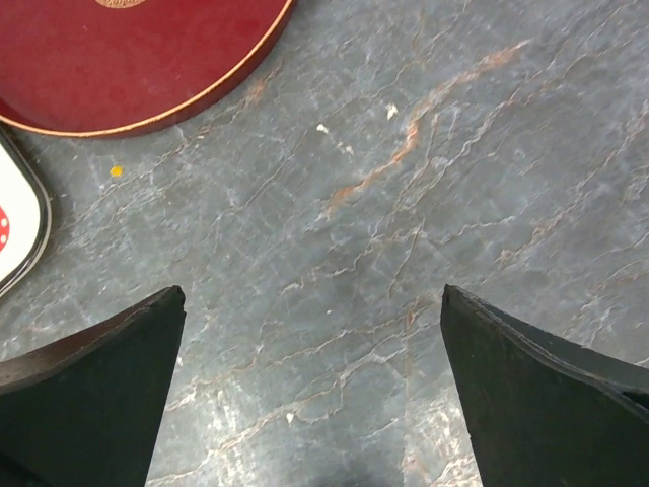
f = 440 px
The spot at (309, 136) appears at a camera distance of 297 millimetres.
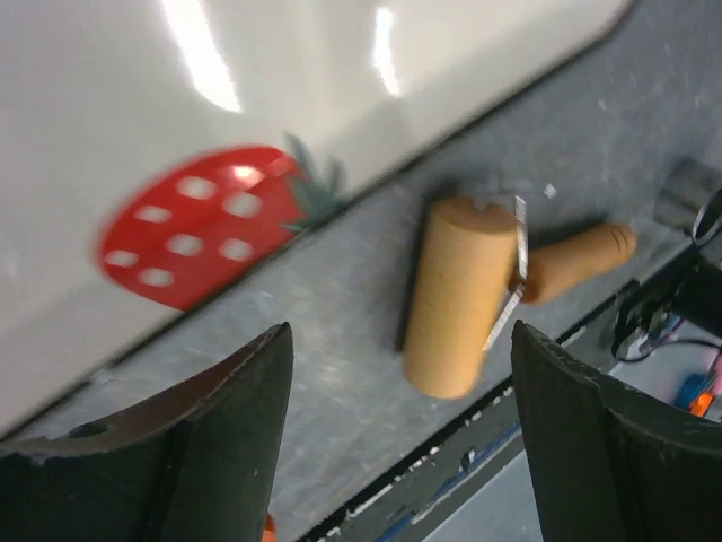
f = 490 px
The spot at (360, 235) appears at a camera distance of 208 millimetres.
